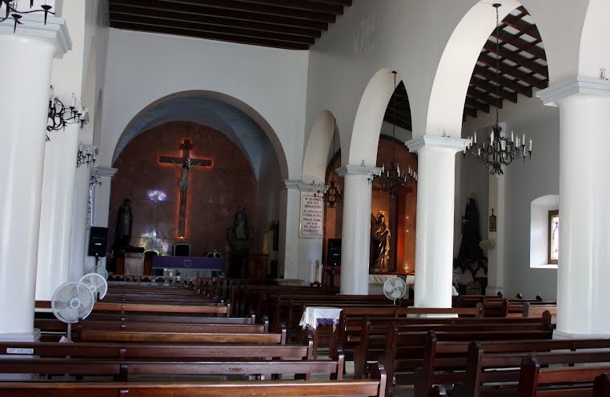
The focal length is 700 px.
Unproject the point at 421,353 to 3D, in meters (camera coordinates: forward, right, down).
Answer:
(6.47, 1.07, 1.43)

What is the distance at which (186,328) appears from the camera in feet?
18.6

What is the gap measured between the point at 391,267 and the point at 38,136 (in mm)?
16410

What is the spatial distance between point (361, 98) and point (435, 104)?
2909 mm

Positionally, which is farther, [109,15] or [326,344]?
[109,15]

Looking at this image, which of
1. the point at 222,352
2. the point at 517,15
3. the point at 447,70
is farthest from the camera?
the point at 517,15

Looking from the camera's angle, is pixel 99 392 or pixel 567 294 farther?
pixel 567 294

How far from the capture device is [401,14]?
10.5m

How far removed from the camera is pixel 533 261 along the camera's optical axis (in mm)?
14978

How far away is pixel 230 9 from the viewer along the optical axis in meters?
13.1

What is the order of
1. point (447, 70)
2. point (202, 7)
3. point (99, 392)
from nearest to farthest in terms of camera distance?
point (99, 392) < point (447, 70) < point (202, 7)

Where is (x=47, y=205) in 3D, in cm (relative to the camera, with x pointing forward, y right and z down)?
(861, -309, 8)

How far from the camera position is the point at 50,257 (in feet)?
28.5

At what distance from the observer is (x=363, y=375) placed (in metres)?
6.34

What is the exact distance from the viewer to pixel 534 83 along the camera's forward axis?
14038mm

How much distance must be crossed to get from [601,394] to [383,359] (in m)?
3.47

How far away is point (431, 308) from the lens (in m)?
8.43

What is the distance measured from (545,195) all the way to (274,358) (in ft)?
36.8

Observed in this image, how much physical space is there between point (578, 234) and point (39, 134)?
14.9 feet

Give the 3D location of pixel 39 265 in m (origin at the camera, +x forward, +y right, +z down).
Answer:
(8.64, -3.19, 0.80)

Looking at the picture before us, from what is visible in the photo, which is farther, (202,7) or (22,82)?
(202,7)

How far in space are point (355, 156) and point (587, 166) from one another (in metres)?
6.45

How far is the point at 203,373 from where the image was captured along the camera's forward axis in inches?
145
